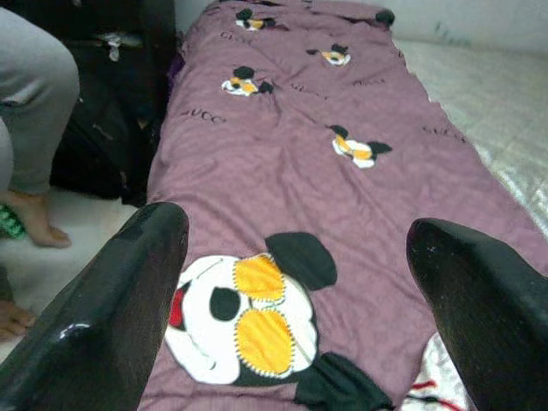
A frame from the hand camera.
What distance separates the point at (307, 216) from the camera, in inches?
21.2

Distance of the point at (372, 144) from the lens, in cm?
71.5

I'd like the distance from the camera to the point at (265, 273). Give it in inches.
17.8

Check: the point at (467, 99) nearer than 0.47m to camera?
no

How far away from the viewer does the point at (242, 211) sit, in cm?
53.1

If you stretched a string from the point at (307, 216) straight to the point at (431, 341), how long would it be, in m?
0.237

